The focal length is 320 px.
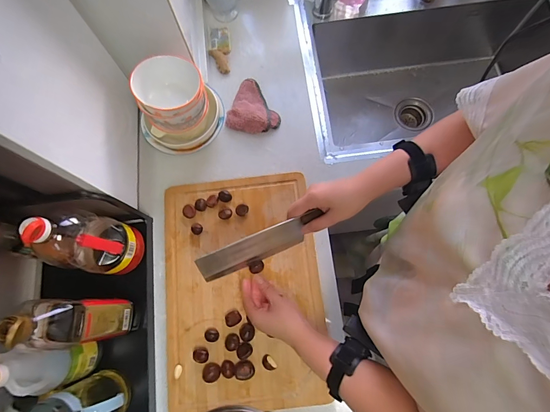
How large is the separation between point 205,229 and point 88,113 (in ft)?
1.056

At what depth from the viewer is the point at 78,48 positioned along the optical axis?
1.794 feet

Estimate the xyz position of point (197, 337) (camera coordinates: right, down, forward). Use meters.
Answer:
(-0.145, 0.246, 0.597)

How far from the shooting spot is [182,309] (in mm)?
615

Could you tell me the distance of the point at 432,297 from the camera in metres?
0.338

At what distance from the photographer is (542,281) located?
221mm

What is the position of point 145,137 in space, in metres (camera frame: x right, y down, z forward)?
(-0.274, -0.145, 0.676)

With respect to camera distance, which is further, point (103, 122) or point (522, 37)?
point (522, 37)

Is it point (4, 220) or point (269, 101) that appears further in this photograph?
point (269, 101)

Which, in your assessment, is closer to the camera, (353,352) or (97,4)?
(353,352)

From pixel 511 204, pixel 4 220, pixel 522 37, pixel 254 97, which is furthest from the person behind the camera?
pixel 522 37

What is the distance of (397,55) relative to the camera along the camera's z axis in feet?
3.076

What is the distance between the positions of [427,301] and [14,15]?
1.173m

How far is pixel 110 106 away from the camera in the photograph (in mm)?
624

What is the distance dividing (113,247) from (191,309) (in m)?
0.188

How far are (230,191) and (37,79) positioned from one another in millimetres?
734

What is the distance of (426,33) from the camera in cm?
87.8

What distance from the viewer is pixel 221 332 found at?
59.8 centimetres

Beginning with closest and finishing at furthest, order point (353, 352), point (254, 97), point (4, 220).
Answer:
point (353, 352)
point (4, 220)
point (254, 97)

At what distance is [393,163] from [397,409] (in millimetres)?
313

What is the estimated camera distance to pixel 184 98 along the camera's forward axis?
0.650m

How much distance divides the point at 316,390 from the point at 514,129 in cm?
49.7

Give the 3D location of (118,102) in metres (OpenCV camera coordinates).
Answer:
(-0.307, -0.203, 0.626)
